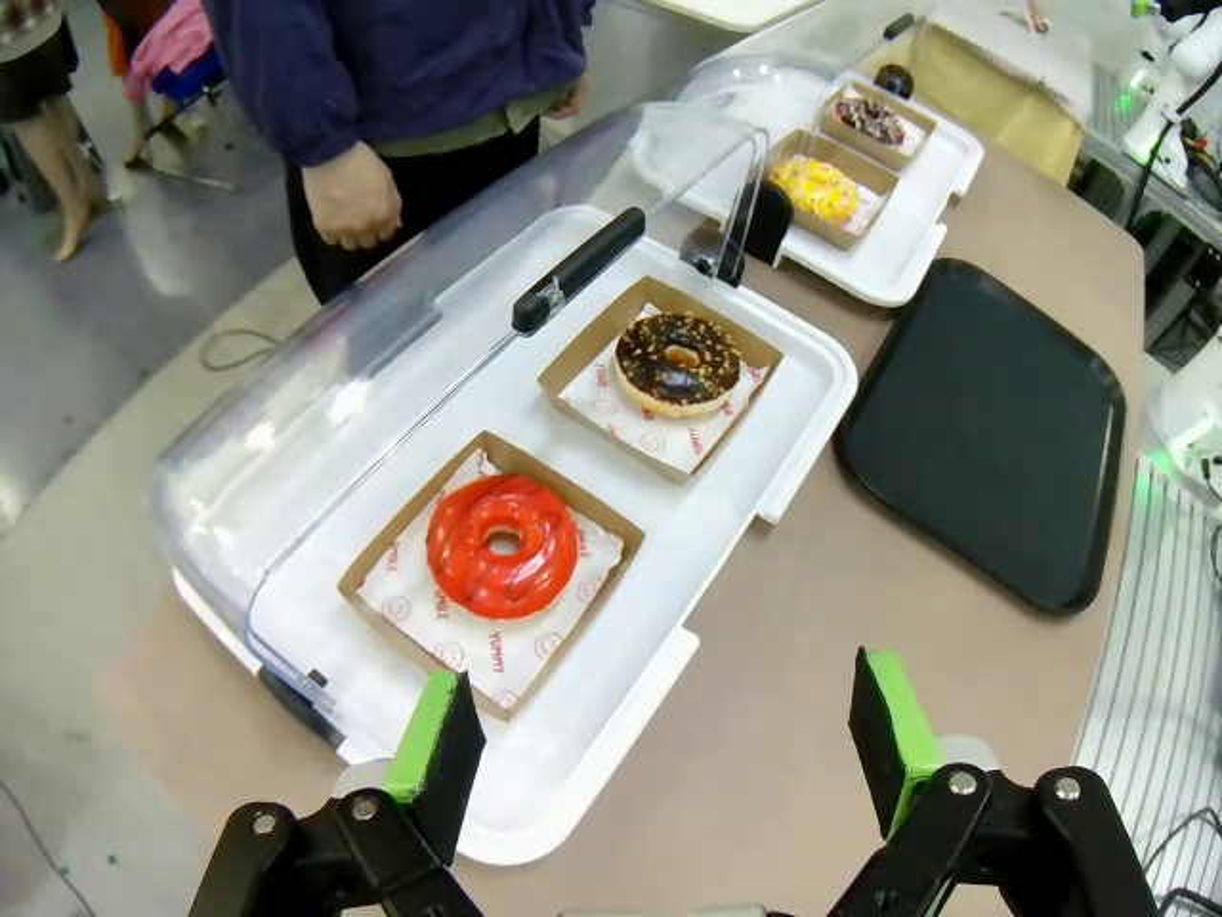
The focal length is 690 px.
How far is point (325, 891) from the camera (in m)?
0.087
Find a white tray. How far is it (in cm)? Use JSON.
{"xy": [548, 759], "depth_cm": 37.0}
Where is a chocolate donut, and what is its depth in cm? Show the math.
Position in the image: (676, 362)
Opposite edges: (615, 364), (739, 364)
Size in the image = 739 − 615 = 124 px
Actual size ≈ 9.2 cm
Depth = focal length × actual size / size in the image = 690 × 9.2 / 124 = 51.2 cm
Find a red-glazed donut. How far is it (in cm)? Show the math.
Position in the image: (503, 587)
Opposite edges: (428, 547), (575, 547)
Size in the image = 575 − 428 = 147 px
Actual size ≈ 8.8 cm
Depth = focal length × actual size / size in the image = 690 × 8.8 / 147 = 41.3 cm
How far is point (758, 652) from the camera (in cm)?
42.8
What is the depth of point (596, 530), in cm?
44.2
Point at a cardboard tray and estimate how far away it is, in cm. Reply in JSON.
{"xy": [506, 457], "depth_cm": 45.1}
